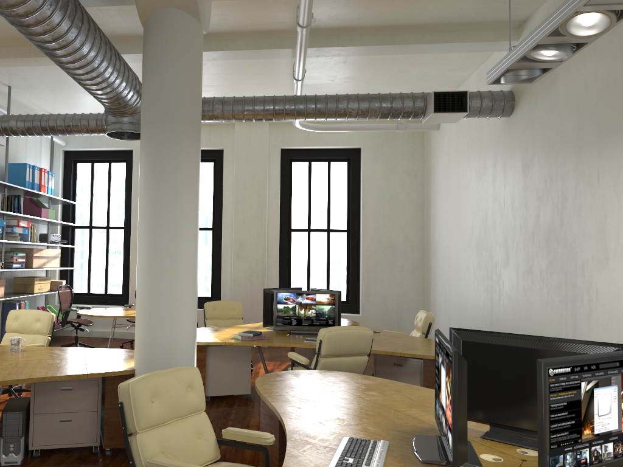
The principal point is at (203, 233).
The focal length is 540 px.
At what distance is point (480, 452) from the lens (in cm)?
263

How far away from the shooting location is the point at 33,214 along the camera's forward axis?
9805 millimetres

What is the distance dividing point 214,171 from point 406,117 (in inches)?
205

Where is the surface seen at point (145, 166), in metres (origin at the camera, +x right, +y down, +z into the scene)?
(-0.48, -0.56, 4.46)

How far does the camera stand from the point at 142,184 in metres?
4.48

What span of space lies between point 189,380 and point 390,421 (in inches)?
46.7

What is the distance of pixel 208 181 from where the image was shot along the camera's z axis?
17.9 meters

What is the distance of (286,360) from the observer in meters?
9.05

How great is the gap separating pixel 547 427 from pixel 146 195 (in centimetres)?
314

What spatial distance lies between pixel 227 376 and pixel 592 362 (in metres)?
4.47

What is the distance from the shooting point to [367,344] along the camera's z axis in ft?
17.8

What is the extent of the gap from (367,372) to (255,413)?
3.01 metres

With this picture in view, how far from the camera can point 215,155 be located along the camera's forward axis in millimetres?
11241

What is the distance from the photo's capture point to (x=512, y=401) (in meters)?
2.83

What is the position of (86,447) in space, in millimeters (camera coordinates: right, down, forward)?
(-1024, 1862, 4698)

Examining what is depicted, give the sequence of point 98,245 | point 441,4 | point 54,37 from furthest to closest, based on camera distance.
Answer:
1. point 98,245
2. point 441,4
3. point 54,37

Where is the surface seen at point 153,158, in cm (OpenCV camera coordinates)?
(-41, -61, 440)

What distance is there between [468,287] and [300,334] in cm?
297

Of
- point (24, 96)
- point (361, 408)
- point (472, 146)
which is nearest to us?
point (361, 408)

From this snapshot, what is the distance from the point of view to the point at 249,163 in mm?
10708

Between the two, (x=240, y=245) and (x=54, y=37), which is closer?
(x=54, y=37)

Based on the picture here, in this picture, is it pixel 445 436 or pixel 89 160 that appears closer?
pixel 445 436
